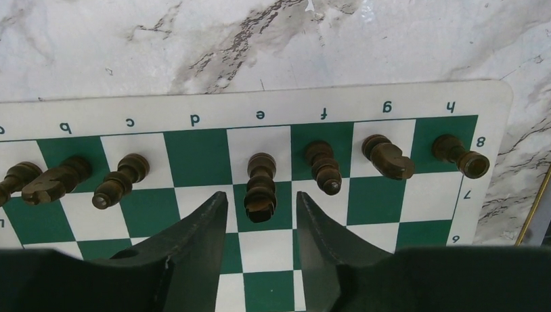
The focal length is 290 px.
The camera depth at the spot at column 210, row 34 is 15.2 cm.
The spot at column 531, row 116 lies at roughly 17.5 cm from the camera.
The distance from the camera to the spot at column 526, row 40 is 15.8 cm.
The spot at column 313, row 146 lies at roughly 17.1 cm from the camera.
The z-distance from the camera to the spot at column 533, row 177 is 19.2 cm.
Measured in 3D, the distance from the spot at column 531, row 116 to the spot at column 313, row 146 is 13.3 cm.
Going straight from the spot at column 533, row 177 to the spot at column 526, row 40 covers 9.1 cm.
